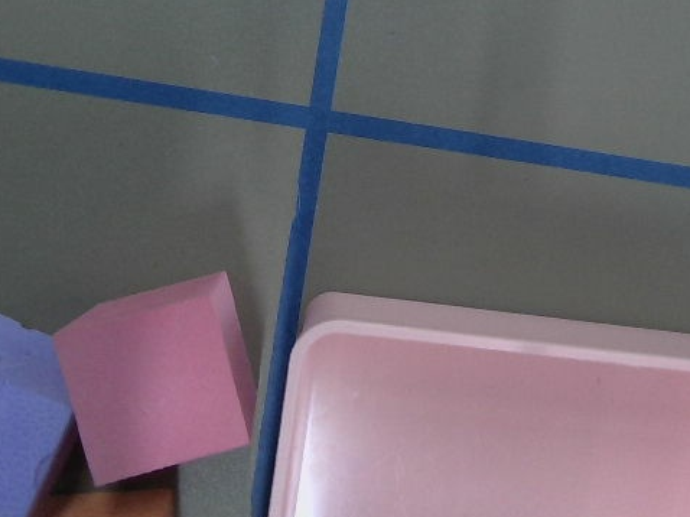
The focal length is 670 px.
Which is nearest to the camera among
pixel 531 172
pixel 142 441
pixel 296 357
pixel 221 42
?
pixel 296 357

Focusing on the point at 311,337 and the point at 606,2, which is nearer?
the point at 311,337

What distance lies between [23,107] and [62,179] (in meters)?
0.04

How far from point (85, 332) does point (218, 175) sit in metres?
0.09

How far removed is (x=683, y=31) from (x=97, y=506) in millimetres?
351

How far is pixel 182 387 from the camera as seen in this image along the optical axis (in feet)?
0.82

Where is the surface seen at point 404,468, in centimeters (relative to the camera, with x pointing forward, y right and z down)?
(32.7, 2.9, 10.1)

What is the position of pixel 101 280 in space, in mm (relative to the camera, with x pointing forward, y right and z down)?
(304, -111, 10)

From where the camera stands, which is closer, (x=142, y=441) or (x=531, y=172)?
(x=142, y=441)

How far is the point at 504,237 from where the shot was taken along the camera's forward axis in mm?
319

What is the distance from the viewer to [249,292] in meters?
0.31

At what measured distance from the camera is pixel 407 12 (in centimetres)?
30.0

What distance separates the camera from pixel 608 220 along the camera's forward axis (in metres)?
0.32

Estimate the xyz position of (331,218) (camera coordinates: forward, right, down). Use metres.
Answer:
(0.310, -0.006, -0.019)

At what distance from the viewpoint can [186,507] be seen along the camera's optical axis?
0.32 metres

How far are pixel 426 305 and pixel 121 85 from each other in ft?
0.55

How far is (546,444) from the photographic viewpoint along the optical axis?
332mm

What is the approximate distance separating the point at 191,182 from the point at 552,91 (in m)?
0.17

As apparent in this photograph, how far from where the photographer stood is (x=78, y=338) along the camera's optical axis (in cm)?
24.6

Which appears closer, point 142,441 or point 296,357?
point 296,357

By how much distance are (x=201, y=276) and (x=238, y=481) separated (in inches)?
3.96

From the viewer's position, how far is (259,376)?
31.7 centimetres

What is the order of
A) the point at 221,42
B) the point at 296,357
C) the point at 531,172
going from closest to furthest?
the point at 296,357 → the point at 221,42 → the point at 531,172
